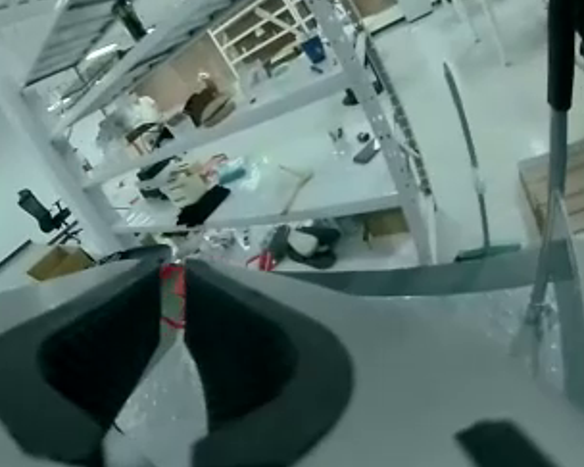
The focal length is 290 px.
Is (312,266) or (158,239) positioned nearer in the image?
(312,266)

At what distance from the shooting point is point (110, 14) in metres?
1.151

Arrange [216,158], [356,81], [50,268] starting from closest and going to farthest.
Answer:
[356,81], [216,158], [50,268]

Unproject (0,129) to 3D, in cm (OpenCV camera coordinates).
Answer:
(-532.7, -152.9, 335.8)

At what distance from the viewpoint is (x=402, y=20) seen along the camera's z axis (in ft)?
14.674

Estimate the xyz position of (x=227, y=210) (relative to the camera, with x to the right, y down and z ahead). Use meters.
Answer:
(-0.294, -0.100, 1.378)

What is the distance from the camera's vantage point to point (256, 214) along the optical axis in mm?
1249

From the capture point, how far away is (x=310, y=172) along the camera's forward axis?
1306mm

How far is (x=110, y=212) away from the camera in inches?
75.52

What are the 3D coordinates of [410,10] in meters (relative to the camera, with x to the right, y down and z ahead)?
(2.290, -3.343, 4.096)

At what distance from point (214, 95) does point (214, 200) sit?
55.1 centimetres

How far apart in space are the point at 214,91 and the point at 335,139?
0.583 meters

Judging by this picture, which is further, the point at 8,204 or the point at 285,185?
the point at 8,204

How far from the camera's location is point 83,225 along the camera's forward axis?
1851 mm

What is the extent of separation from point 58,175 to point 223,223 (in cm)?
131.9

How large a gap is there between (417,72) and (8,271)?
6.194 meters

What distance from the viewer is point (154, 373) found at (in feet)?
3.126

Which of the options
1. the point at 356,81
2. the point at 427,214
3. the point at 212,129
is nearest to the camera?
the point at 356,81

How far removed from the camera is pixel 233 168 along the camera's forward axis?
162.8 cm

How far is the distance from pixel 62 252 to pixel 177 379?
6.882 feet

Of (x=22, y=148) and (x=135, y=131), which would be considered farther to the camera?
(x=22, y=148)

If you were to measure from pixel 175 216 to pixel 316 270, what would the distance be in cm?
80.1

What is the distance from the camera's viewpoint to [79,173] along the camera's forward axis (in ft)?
5.449
